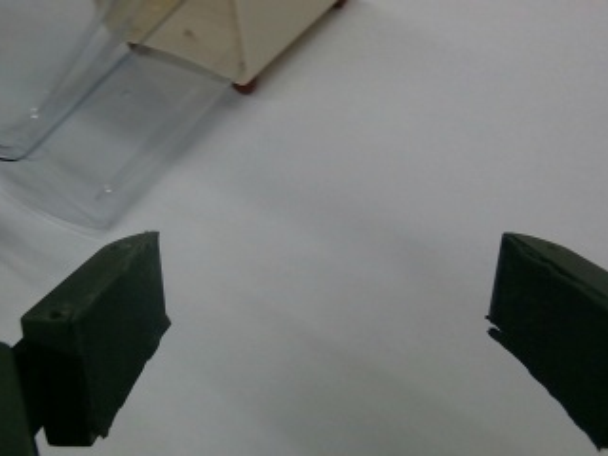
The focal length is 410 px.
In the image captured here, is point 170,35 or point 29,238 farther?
point 170,35

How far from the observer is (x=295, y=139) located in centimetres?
23.7

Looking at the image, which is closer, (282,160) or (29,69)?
(282,160)

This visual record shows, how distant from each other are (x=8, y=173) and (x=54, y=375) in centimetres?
22.1

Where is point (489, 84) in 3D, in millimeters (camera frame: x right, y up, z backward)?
(114, 89, -256)

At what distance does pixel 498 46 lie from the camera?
0.279m

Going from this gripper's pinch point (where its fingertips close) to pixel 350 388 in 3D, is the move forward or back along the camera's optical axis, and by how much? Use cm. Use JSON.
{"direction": "forward", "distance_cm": 4.3}

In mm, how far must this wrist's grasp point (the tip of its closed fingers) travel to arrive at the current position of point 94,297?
61

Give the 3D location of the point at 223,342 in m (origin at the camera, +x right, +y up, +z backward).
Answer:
(-0.033, -0.047, -0.169)

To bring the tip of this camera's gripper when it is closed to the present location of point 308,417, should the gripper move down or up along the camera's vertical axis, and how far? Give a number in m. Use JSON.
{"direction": "down", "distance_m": 0.063}

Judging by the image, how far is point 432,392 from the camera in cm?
15.4

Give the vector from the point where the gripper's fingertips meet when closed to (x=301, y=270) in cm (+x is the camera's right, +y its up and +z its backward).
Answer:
(-0.7, -1.3, -7.4)

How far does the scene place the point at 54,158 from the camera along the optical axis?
0.780ft

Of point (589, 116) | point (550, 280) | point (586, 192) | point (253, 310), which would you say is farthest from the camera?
point (589, 116)

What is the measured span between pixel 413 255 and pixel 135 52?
0.249 m

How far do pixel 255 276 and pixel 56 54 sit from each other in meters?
0.254

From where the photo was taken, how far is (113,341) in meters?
0.073

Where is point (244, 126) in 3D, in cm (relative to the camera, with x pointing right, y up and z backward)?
(-3.6, 6.1, -24.6)

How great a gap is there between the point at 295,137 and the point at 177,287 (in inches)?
4.27

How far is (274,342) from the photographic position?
168mm

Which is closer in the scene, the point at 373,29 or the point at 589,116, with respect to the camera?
the point at 589,116

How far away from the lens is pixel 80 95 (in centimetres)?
27.2

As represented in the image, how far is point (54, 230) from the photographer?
0.208m

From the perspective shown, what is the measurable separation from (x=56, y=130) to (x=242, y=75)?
122mm

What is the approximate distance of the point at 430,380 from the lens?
0.512 ft

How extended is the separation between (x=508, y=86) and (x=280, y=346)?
0.210 m

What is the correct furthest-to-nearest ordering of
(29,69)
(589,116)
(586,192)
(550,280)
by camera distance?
(29,69) → (589,116) → (586,192) → (550,280)
